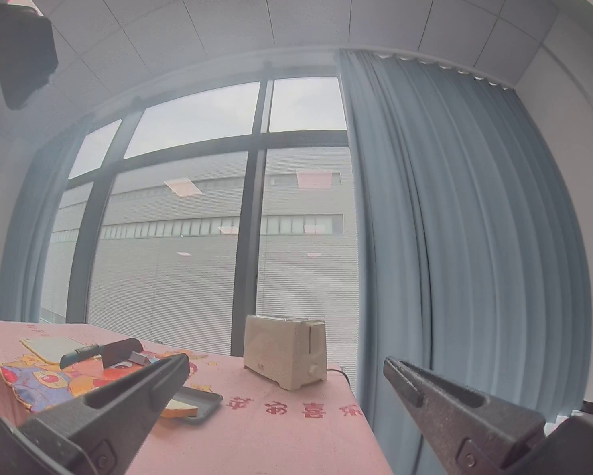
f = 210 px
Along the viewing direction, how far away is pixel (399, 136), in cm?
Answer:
99.8 centimeters
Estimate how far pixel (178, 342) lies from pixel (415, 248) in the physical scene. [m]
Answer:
1.323 meters
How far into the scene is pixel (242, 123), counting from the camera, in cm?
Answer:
144.7 centimeters
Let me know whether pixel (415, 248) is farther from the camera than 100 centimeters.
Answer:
nope
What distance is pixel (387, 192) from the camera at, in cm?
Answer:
85.6 centimeters
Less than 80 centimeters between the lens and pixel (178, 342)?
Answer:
nope
